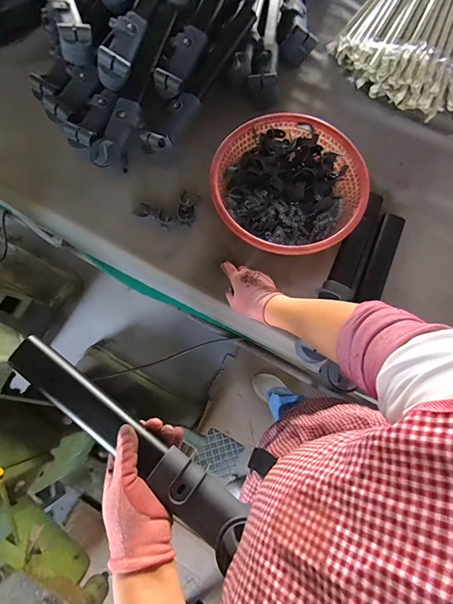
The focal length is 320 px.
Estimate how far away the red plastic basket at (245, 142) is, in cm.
65.7
